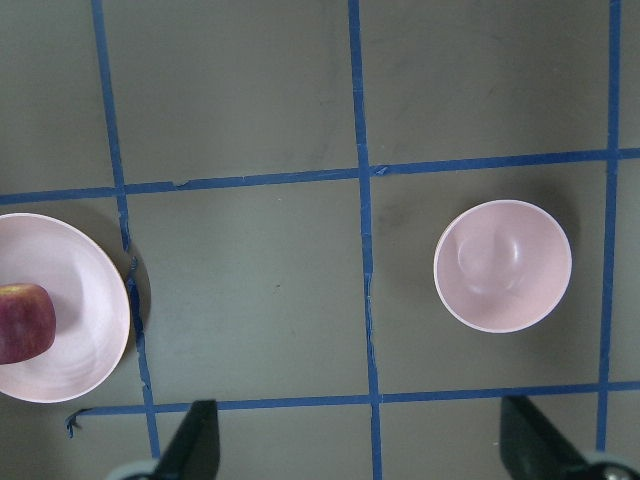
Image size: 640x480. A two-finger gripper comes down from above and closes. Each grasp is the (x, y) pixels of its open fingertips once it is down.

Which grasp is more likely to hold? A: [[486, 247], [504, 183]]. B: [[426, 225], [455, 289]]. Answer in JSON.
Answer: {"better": "A", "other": "slips"}

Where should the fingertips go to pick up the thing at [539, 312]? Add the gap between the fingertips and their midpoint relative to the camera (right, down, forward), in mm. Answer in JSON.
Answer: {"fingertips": [[494, 255], [537, 197]], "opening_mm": 64, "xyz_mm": [178, -14, 425]}

